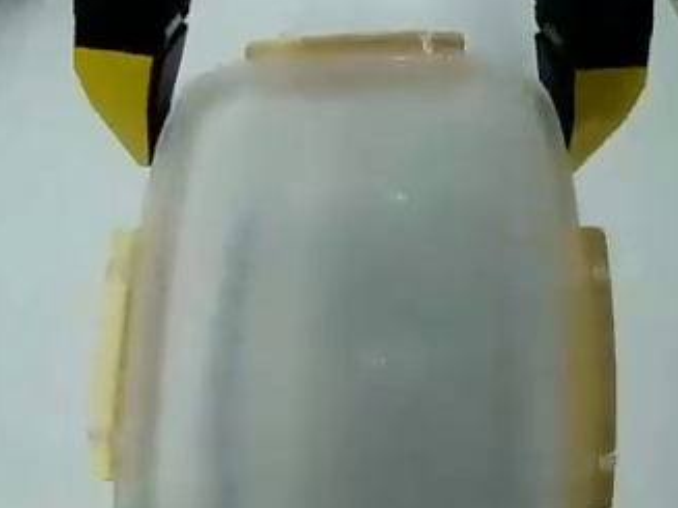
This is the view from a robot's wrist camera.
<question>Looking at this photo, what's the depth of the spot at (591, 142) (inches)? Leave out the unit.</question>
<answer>3.8</answer>
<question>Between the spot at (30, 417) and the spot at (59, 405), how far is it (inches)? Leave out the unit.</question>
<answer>0.9</answer>
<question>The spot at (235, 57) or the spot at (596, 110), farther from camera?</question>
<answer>spot at (235, 57)</answer>
